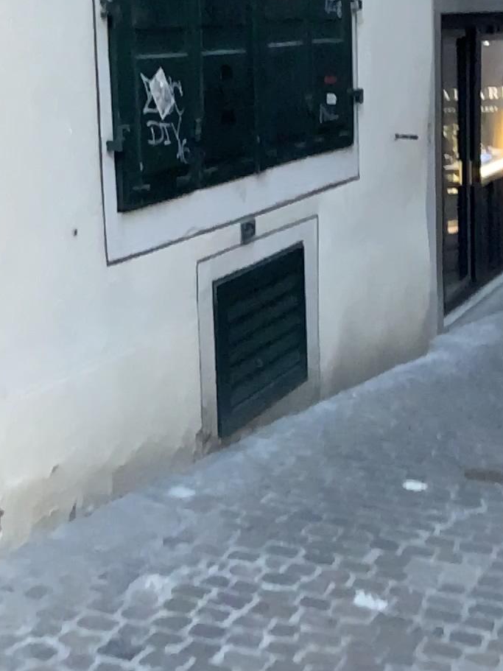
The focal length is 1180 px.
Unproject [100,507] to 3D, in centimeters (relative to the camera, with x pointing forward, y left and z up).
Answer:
(386, 49, -56)

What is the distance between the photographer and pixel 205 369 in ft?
14.6

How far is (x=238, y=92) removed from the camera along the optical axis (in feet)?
14.7

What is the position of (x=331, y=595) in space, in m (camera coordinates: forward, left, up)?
(3.29, -0.22, -0.70)

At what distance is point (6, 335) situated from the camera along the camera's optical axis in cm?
331

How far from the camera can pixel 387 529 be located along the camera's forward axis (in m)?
3.84

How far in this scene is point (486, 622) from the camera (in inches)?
125

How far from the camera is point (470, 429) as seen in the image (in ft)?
16.7

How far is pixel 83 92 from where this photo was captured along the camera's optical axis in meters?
3.53

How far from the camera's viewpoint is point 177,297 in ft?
13.8

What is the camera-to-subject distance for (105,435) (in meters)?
3.85
